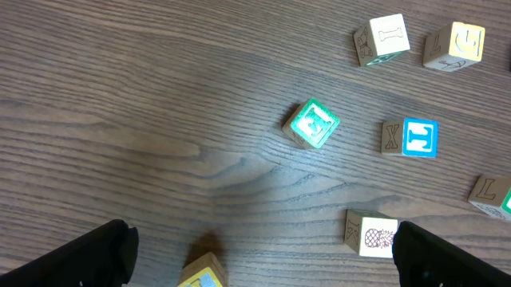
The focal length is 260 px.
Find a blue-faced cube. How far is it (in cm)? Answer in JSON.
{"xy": [409, 134], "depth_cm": 20.9}
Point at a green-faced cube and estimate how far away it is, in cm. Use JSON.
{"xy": [311, 124], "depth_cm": 20.2}
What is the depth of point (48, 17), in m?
0.215
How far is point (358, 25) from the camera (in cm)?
24.2
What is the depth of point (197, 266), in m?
0.199
